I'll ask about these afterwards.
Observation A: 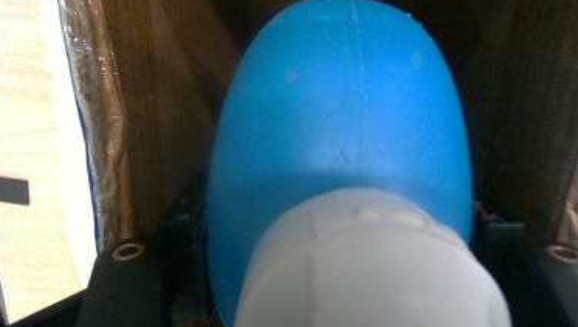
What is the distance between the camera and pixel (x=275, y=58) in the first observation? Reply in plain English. Close to 7.1 centimetres.
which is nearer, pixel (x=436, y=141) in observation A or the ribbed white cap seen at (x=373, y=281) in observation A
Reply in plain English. Closer: the ribbed white cap seen at (x=373, y=281) in observation A
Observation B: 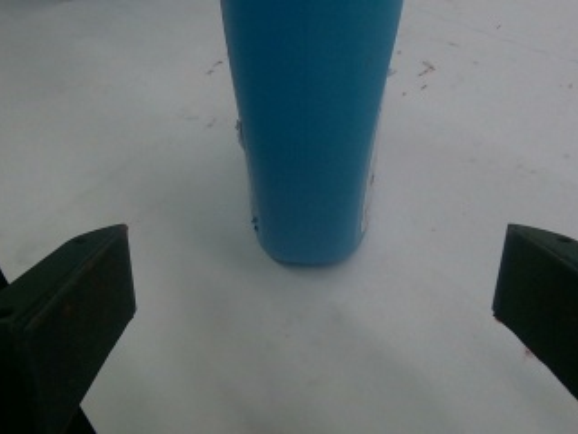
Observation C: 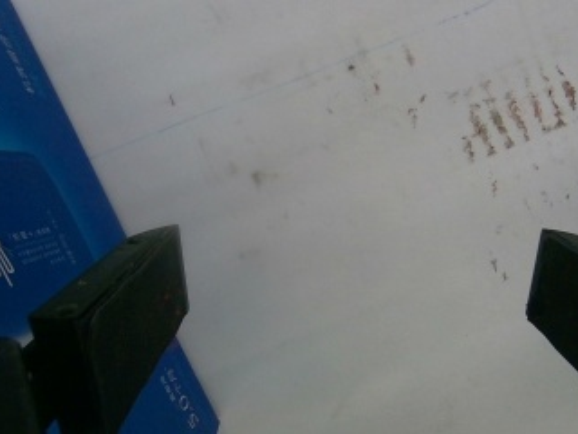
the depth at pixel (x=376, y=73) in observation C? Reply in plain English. About 20.9 centimetres.
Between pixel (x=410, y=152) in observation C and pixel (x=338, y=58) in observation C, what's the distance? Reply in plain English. My estimate is 6.4 centimetres.
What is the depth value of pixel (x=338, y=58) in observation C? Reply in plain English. Maybe 20.8 centimetres.
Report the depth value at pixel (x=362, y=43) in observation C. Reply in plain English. Around 20.7 centimetres.
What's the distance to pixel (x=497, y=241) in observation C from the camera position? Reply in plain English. I'd say 22.5 centimetres.
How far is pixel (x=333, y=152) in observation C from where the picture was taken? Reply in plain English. Maybe 21.3 centimetres.
